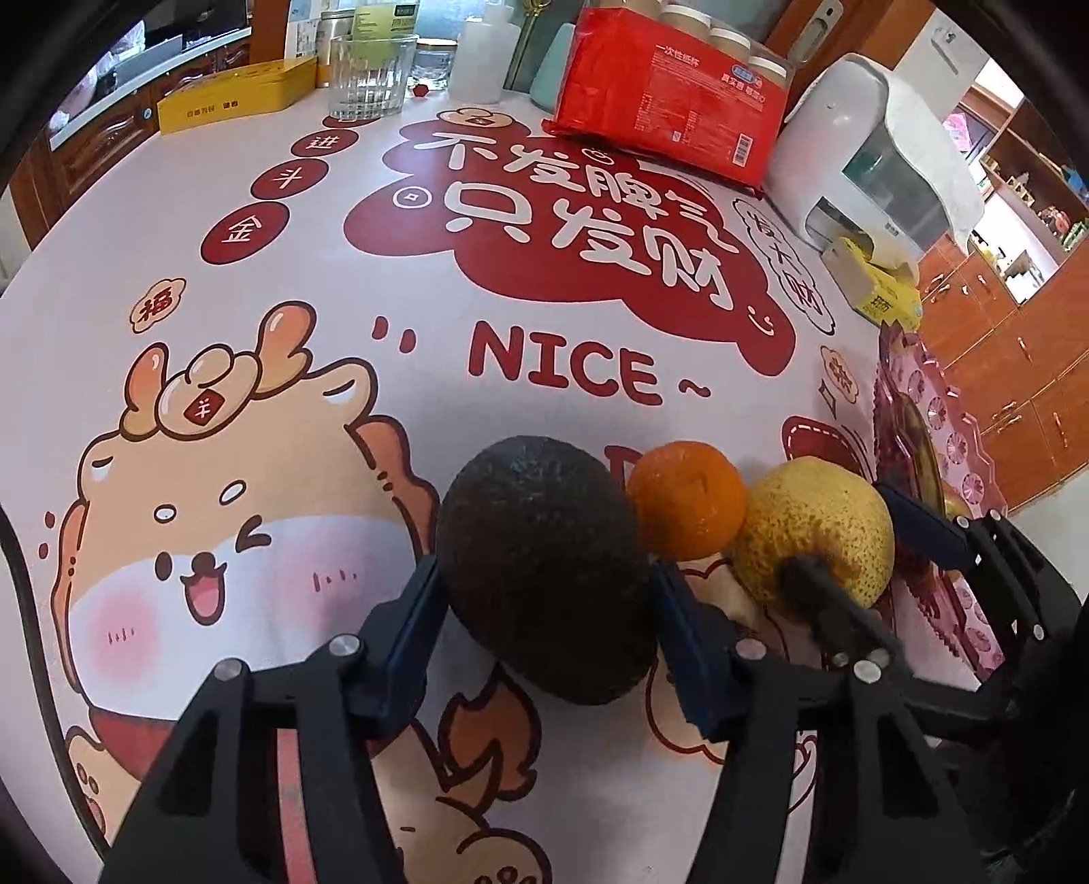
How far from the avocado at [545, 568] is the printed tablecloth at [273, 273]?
19.4 centimeters

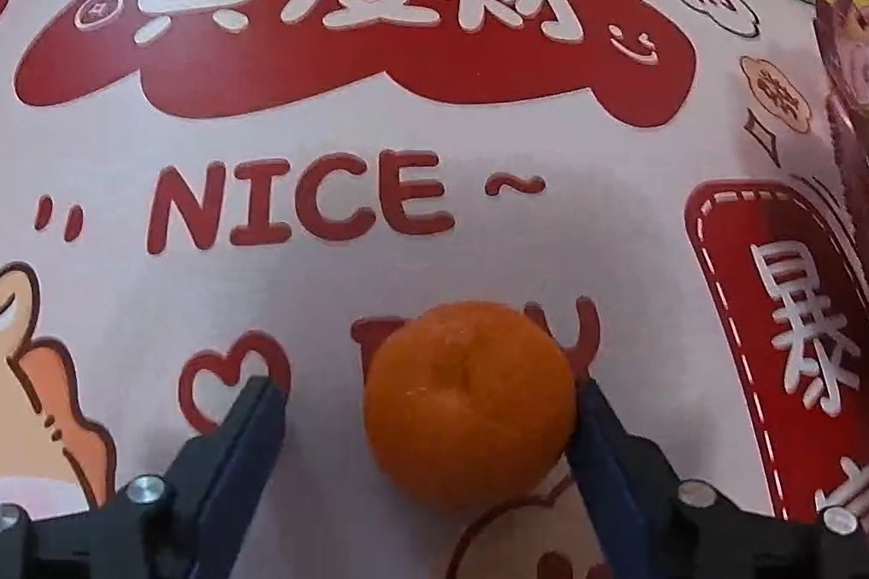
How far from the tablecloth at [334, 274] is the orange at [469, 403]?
6.3 centimeters

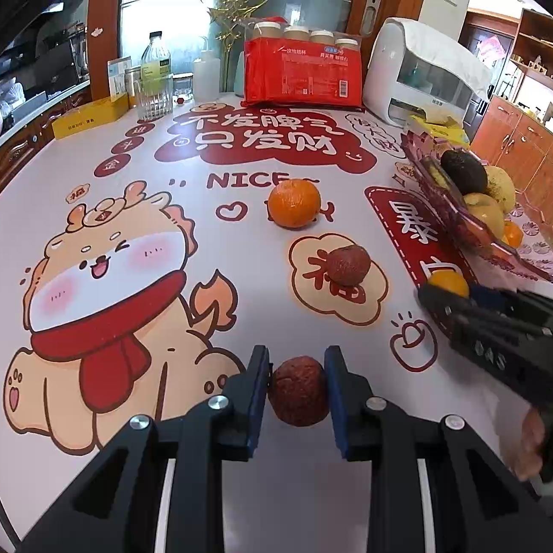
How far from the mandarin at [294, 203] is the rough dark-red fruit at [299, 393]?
15.0 centimeters

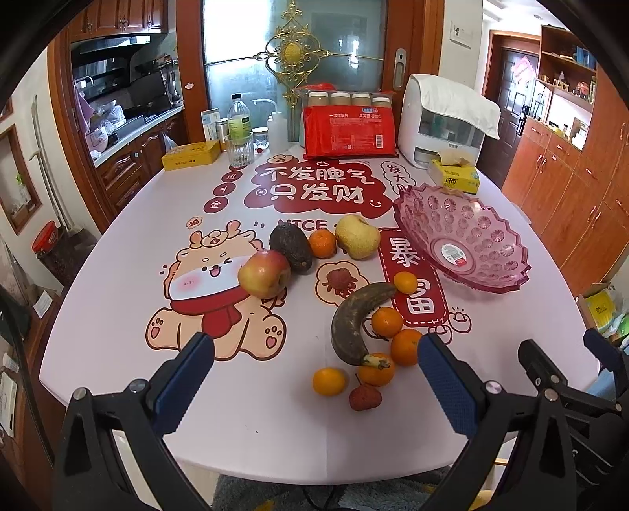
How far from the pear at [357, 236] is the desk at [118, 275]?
43.6 centimeters

